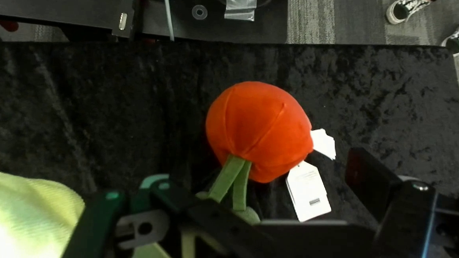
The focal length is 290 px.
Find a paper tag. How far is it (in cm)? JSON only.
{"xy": [306, 187], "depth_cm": 26.6}
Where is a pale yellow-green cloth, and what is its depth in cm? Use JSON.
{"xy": [21, 211], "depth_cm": 17.2}
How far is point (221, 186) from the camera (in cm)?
19.5
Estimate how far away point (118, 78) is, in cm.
25.7
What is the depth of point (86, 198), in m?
0.238
